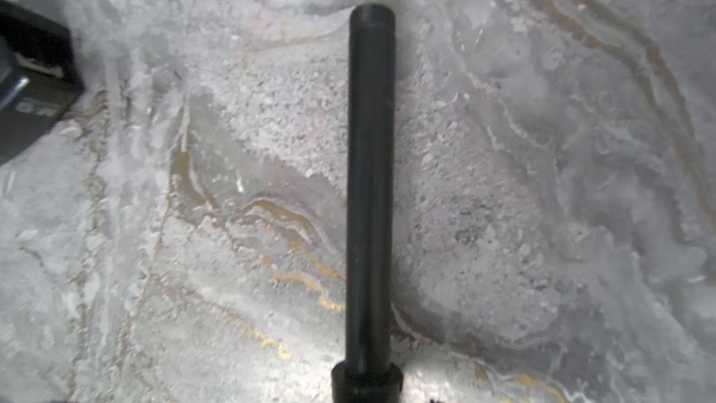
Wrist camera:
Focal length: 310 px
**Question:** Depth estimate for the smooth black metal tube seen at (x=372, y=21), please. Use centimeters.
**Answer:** Measured from the camera, the smooth black metal tube seen at (x=372, y=21) is 10.1 centimeters away.

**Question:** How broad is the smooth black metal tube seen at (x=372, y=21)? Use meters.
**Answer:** To fit around the smooth black metal tube seen at (x=372, y=21), the fingers should spread 0.015 meters.

